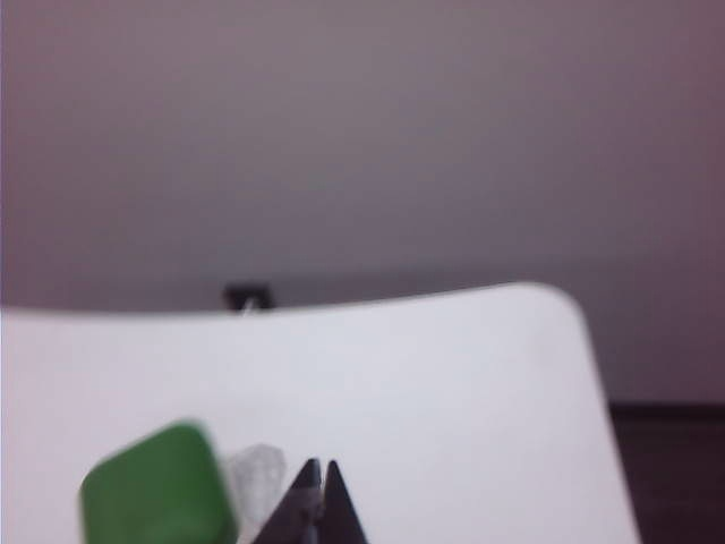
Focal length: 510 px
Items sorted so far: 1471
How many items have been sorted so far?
1471 items
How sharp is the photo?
Blurry and out of focus
Work out how far the point at 5,501 is from the camera's viewpoint. Measure in metres. Round it. Return JSON.
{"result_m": 0.40}
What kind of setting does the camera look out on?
It looks across a white tabletop with a rounded corner, with a plain wall behind it.
Distance, the point at pixel 159,490 to the point at 571,64? Measure in metres. Round it. Return JSON.
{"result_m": 0.61}
Estimate the distance between the camera and the point at pixel 159,490. Measure in metres. Round it. Return JSON.
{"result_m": 0.33}
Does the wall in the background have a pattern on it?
No, the wall looks plain, with no clear pattern.
How far into the scene is the point at 287,120, counting from the camera? Measure in metres. Round it. Return JSON.
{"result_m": 0.72}
